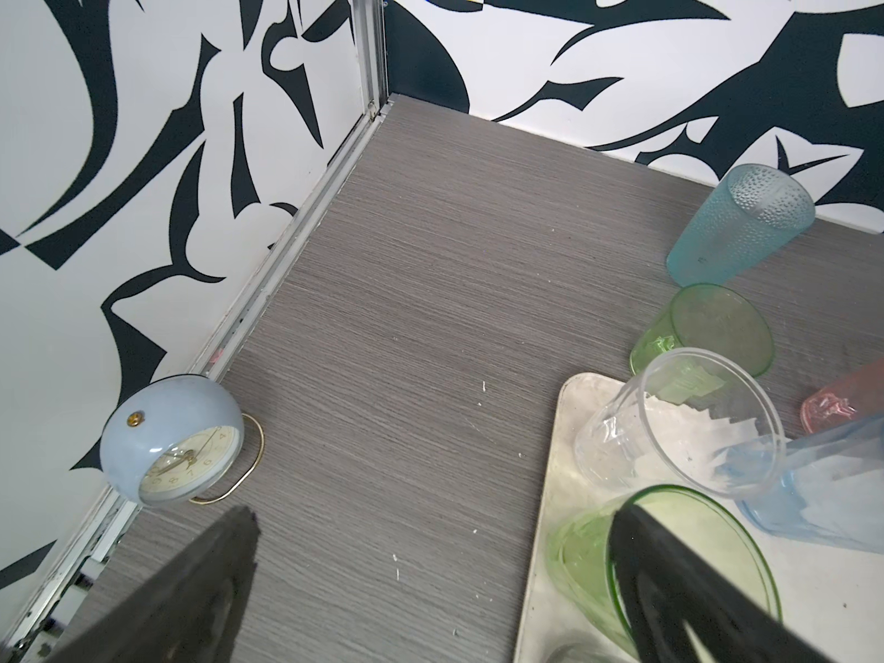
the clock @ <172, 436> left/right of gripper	Left.
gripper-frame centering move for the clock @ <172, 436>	172 mm to the left / 90 mm down.
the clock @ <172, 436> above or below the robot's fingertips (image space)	Above.
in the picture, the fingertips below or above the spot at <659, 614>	Above.
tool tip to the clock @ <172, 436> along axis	127 mm.
